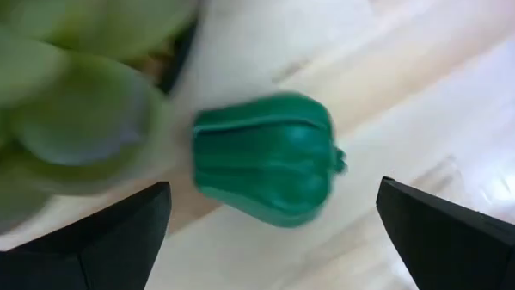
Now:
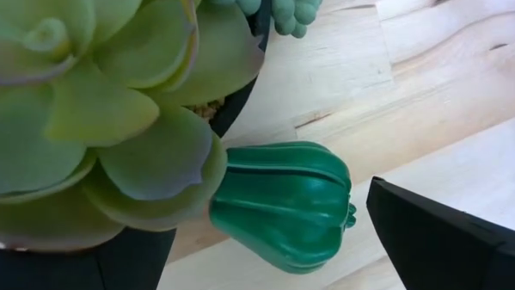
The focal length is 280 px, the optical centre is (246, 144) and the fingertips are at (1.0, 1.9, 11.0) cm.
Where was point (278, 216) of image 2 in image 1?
[264, 172]
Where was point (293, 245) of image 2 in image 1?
[284, 199]
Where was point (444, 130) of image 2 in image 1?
[435, 60]
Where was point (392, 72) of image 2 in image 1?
[371, 6]
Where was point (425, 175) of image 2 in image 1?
[419, 113]
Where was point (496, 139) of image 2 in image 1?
[493, 64]
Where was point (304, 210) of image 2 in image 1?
[288, 161]
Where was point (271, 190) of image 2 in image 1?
[250, 146]
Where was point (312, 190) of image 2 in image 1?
[293, 139]
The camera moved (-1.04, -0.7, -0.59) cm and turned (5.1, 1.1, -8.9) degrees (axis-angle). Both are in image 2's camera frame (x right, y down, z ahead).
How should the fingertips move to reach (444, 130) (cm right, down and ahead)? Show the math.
Same point in image 1: (435, 60)
Lens distortion: small
With the camera's turn undone = (435, 60) rotated by (-5.1, -1.1, 8.9) degrees = (433, 116)
Parallax in y = 116 - 130 = -14 px
Pixels from centre = 116 - 144 = -28 px
Depth = (focal length * move down - pixels from centre * move ahead) / parallax = (280 * (-0.7) - (-28) * (-0.59)) / (-14) = (-196 - 16.52) / (-14) = -212.52 / (-14) = 15.2 cm
Right of the camera = (x - centre x) * depth / focal length = (444 - 246) * 15.2 / 280 = 10.7 cm
Down from the camera = (y - centre y) * depth / focal length = (130 - 144) * 15.2 / 280 = -0.8 cm
Offset = (right, down, depth) - fingertips = (10.7, -0.8, 15.2) - (1.0, 1.9, 11.0) = (9.7, -2.7, 4.2) cm
Would closing now pinch that exact spot? no
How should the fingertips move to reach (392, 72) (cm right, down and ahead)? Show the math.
Same point in image 1: (371, 6)
Lens distortion: small
With the camera's turn undone = (371, 6) rotated by (-5.1, -1.1, 8.9) degrees = (377, 56)
Parallax in y = 56 - 72 = -16 px
Pixels from centre = 56 - 144 = -88 px
Depth = (focal length * move down - pixels from centre * move ahead) / parallax = (280 * (-0.7) - (-88) * (-0.59)) / (-16) = (-196 - 51.92) / (-16) = -247.92 / (-16) = 15.5 cm
Right of the camera = (x - centre x) * depth / focal length = (392 - 246) * 15.5 / 280 = 8.1 cm
Down from the camera = (y - centre y) * depth / focal length = (72 - 144) * 15.5 / 280 = -4.0 cm
Offset = (right, down, depth) - fingertips = (8.1, -4.0, 15.5) - (1.0, 1.9, 11.0) = (7.1, -5.9, 4.5) cm
Would closing now pinch that exact spot? no
